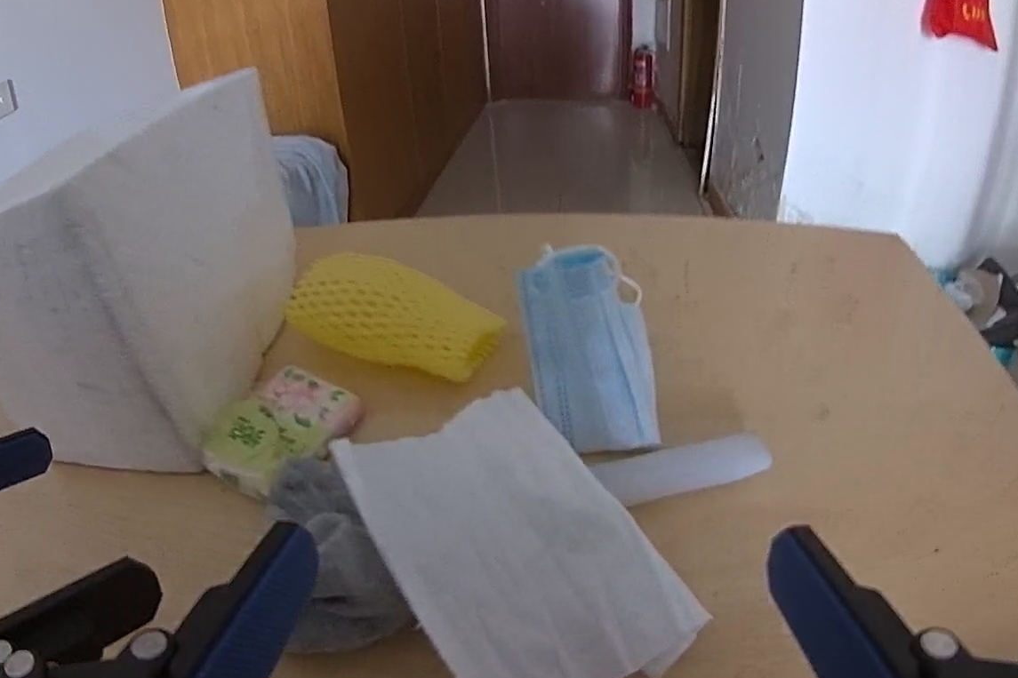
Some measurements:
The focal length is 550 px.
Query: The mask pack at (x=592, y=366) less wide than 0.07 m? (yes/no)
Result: Yes.
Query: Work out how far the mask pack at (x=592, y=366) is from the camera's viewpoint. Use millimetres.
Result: About 216 mm.
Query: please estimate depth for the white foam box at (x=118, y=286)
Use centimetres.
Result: About 16.6 cm.
